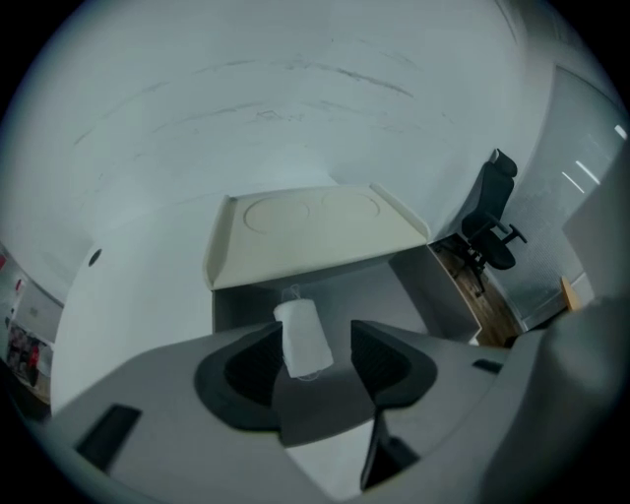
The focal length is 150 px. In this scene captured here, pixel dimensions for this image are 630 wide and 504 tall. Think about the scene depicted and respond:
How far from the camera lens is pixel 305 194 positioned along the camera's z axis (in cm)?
20.8

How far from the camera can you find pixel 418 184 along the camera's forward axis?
637mm

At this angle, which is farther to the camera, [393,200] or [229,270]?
[393,200]

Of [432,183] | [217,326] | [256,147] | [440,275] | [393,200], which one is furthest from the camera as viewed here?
[432,183]

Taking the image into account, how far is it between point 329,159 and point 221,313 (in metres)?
0.46

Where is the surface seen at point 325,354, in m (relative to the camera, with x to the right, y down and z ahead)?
(0.006, 0.086, 0.108)

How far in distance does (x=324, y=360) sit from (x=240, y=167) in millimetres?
424

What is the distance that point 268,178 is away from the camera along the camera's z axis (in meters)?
0.37

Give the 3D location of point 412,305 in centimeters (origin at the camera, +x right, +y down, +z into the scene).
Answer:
(12.6, 7.1, 16.9)

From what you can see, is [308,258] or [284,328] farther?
[308,258]

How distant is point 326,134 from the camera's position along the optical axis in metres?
0.34

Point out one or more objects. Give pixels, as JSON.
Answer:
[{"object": "white wall", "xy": [294, 99]}]

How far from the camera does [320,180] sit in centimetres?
41.3

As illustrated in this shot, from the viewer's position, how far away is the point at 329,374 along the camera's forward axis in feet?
0.40

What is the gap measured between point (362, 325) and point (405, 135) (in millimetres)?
643

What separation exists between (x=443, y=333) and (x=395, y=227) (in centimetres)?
14.8

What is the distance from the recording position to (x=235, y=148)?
0.931 ft

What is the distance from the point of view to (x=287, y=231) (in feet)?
0.51
